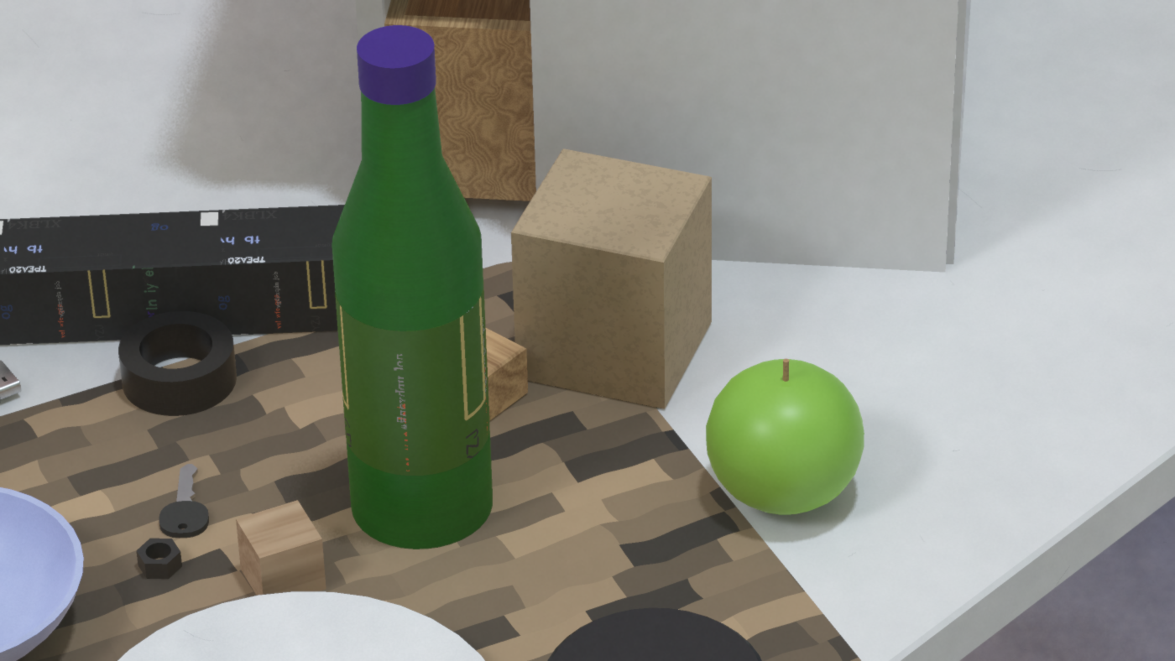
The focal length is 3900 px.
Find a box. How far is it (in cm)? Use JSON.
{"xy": [613, 277], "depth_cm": 165.8}
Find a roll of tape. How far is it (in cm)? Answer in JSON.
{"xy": [177, 382], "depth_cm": 168.5}
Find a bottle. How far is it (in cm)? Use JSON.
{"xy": [410, 314], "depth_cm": 154.8}
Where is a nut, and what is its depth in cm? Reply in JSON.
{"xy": [158, 552], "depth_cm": 162.0}
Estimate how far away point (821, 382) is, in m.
1.613
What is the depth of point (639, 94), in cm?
172.8
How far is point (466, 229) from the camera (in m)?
1.549
